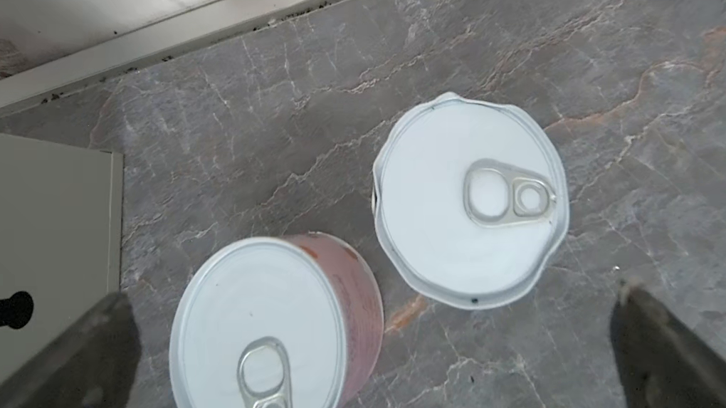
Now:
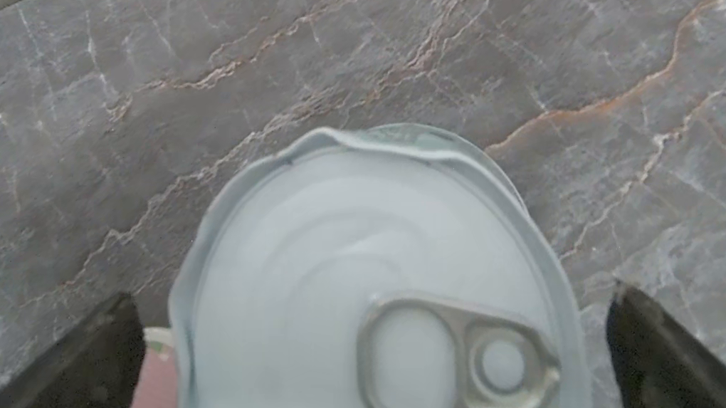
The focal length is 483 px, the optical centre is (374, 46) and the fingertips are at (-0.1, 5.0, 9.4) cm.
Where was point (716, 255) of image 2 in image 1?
[660, 207]
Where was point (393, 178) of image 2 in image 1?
[482, 115]
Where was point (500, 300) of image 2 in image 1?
[530, 167]
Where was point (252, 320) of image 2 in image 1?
[413, 173]
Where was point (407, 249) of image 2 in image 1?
[487, 143]
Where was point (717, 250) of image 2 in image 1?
[661, 204]
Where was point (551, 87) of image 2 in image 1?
[566, 105]
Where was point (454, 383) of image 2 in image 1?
[507, 201]
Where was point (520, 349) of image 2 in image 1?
[538, 192]
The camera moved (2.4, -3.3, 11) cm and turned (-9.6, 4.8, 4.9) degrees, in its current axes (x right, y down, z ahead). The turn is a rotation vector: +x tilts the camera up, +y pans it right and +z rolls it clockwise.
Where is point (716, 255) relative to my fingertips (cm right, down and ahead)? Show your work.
Same point in image 1: (660, 207)
Lens distortion: small
Corrected for the turn = (660, 207) rotated by (9.6, -4.8, -4.9) degrees = (607, 95)
Parallax in y = 95 - 255 = -160 px
Pixels from centre = 95 - 46 = 49 px
Depth = (focal length * move down - pixels from centre * move ahead) / parallax = (483 * (-3.3) - 49 * 11) / (-160) = (-1593.9 - 539) / (-160) = -2132.9 / (-160) = 13.3 cm
Right of the camera ~ 9.4 cm
Down from the camera ~ 5.4 cm
From the fingertips = (right, down, depth) - fingertips = (9.4, 5.4, 13.3) - (-0.1, 5.0, 9.4) = (9.5, 0.4, 3.9) cm
Between the fingers? no
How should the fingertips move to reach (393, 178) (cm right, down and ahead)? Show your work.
Same point in image 1: (482, 115)
Lens distortion: small
Corrected for the turn = (482, 115) rotated by (9.6, -4.8, -4.9) degrees = (441, 26)
Parallax in y = 26 - 178 = -152 px
Pixels from centre = 26 - 46 = -20 px
Depth = (focal length * move down - pixels from centre * move ahead) / parallax = (483 * (-3.3) - (-20) * 11) / (-152) = (-1593.9 - (-220)) / (-152) = -1373.9 / (-152) = 9.0 cm
Right of the camera ~ 0.4 cm
Down from the camera ~ 2.3 cm
From the fingertips = (right, down, depth) - fingertips = (0.4, 2.3, 9.0) - (-0.1, 5.0, 9.4) = (0.5, -2.7, -0.4) cm
Between the fingers? no
